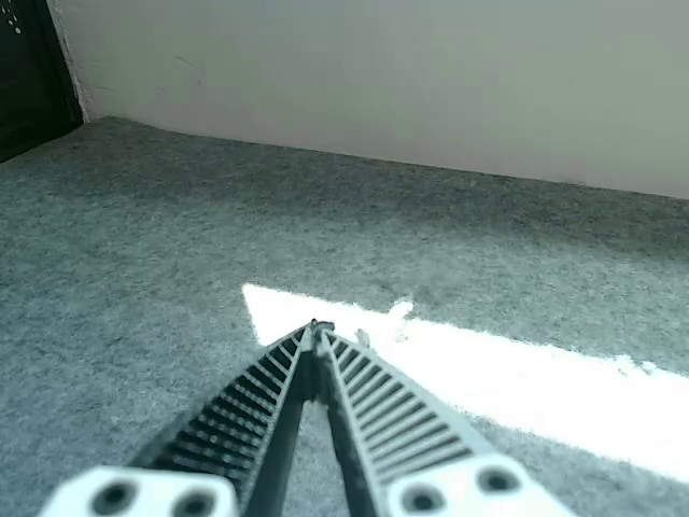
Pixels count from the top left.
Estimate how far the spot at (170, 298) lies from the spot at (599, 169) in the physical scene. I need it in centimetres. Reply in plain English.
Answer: Measured point to point, the spot at (599, 169) and the spot at (170, 298) are 35.5 cm apart.
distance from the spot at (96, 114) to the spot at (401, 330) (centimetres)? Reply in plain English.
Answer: The segment joining the spot at (96, 114) and the spot at (401, 330) has a length of 45.5 cm.
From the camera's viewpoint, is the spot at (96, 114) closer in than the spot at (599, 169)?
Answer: No.
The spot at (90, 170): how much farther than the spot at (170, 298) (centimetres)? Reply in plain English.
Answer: From the viewpoint, the spot at (90, 170) is farther than the spot at (170, 298) by approximately 14.1 cm.
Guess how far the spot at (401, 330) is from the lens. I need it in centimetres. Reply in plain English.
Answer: The depth of the spot at (401, 330) is 28.3 cm.
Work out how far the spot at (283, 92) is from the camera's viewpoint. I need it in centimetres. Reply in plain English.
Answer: In camera coordinates, the spot at (283, 92) has a depth of 46.2 cm.
